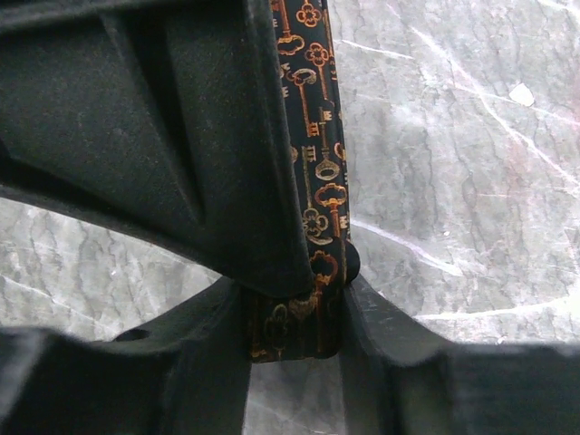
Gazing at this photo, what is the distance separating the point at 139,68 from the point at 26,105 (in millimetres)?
22

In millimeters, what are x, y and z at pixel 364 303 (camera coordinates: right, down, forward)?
(19, 21, 96)

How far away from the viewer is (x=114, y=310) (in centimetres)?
16.0

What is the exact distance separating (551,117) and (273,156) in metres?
0.14

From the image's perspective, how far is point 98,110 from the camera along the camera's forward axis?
73 mm

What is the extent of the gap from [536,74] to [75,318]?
0.712 ft

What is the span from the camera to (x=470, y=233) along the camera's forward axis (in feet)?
0.50

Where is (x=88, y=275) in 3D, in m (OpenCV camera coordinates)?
(-0.082, 0.024, 0.164)

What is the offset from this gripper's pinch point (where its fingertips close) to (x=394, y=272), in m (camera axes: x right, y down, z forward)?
(0.038, 0.003, 0.002)

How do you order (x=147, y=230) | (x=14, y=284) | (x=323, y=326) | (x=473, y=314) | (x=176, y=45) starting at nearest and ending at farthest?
1. (x=176, y=45)
2. (x=147, y=230)
3. (x=323, y=326)
4. (x=473, y=314)
5. (x=14, y=284)

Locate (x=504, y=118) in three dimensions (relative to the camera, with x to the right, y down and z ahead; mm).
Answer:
(90, -42, 158)

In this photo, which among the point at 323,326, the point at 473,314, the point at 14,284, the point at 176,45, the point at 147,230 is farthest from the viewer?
the point at 14,284

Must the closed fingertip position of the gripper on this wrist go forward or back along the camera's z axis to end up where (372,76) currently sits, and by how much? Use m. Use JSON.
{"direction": "forward", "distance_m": 0.018}

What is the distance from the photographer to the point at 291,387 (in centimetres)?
14.8

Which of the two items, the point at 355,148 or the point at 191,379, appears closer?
the point at 191,379

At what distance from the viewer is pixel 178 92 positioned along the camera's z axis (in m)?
0.07

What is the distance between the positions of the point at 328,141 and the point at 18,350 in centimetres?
10.8

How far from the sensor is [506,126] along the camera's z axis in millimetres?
158

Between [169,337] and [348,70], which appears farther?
[348,70]

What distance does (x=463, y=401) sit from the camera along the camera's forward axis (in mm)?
34

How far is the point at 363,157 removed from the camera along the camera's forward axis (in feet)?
0.53

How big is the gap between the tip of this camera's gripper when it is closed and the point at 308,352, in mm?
37

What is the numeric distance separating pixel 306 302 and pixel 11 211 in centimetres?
13.7

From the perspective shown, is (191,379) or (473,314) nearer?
(191,379)

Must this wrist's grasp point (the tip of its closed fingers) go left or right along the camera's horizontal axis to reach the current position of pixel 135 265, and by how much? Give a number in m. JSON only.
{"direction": "left", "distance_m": 0.066}

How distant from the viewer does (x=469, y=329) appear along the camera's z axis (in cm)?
14.4

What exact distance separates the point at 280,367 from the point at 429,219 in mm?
82
